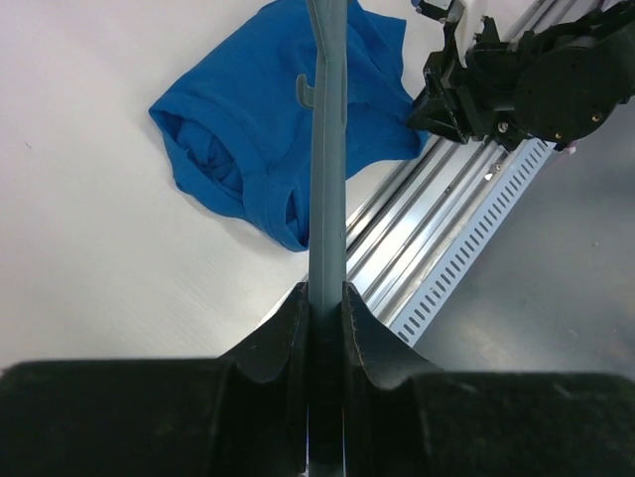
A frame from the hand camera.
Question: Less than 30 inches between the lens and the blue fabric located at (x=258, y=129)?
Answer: Yes

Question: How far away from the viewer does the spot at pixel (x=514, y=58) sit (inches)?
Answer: Around 12.1 inches.

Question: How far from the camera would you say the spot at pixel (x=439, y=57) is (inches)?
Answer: About 12.8 inches from the camera.

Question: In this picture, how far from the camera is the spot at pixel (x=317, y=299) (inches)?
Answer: About 4.6 inches from the camera.

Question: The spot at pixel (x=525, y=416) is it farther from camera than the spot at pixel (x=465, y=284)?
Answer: No

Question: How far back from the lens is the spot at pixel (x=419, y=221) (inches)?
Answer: Roughly 18.5 inches.

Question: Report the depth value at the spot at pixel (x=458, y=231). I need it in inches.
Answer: Roughly 19.1 inches.

